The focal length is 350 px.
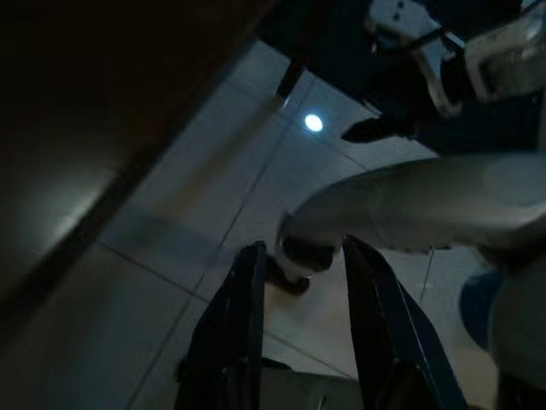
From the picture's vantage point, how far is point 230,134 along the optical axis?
3.136 feet

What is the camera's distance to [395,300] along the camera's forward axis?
78 millimetres

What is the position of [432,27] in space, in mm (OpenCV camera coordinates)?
(142, -161, 311)

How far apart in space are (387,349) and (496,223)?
26.1 cm

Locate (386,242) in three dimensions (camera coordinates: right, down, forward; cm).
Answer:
(12.3, 4.0, 38.4)

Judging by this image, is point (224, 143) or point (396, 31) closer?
point (396, 31)

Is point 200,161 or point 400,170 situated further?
point 200,161

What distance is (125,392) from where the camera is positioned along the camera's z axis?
0.706 m

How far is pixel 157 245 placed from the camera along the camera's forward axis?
2.681 feet

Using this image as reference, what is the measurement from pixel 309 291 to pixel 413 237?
21.56 inches

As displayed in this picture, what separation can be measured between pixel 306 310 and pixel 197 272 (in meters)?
0.278

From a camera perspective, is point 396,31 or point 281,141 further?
point 281,141

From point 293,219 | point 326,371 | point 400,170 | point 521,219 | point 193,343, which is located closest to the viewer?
point 193,343

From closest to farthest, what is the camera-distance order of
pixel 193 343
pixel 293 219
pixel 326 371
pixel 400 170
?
pixel 193 343
pixel 400 170
pixel 293 219
pixel 326 371

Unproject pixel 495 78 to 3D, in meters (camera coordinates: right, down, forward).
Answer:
(0.194, -0.113, 0.304)

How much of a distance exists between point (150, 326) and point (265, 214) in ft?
1.228

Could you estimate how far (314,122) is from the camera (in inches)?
41.13

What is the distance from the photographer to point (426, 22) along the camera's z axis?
312 millimetres

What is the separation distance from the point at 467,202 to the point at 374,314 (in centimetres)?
26.3

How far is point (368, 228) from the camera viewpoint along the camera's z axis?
396 millimetres

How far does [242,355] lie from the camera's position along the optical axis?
2.75 inches

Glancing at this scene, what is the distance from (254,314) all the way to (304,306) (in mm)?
801

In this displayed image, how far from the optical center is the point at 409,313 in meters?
0.075
